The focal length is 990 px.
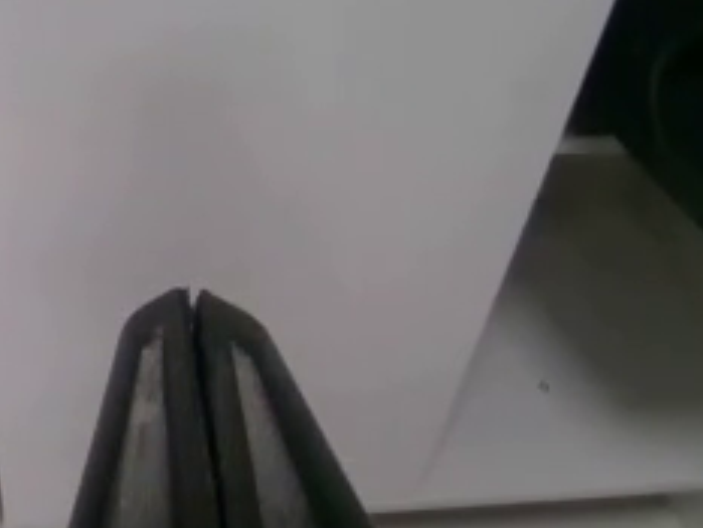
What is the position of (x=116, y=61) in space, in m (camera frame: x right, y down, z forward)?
(-0.068, -0.058, 0.282)

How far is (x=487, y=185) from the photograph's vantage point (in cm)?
35.5

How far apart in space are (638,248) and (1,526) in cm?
40.6

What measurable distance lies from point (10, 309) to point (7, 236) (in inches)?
1.27

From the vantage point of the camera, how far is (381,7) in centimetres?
29.8

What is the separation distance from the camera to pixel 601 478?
0.520 m

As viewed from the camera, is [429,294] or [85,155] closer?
[85,155]

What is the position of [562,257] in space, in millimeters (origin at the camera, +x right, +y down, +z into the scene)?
(116, -2, 621)

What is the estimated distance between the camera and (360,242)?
35.6 centimetres

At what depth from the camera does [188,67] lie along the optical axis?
0.291 meters

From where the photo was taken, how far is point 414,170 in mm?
341

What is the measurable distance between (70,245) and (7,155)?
0.137 feet

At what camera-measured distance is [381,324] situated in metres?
0.389

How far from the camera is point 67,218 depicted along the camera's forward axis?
313 millimetres

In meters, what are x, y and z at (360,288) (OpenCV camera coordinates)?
(0.001, 0.009, 0.371)

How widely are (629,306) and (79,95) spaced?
0.400 m

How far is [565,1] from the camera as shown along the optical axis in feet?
1.031

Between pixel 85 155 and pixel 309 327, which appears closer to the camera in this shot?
pixel 85 155

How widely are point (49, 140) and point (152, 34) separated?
45 mm

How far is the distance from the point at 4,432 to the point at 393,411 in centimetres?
16.3
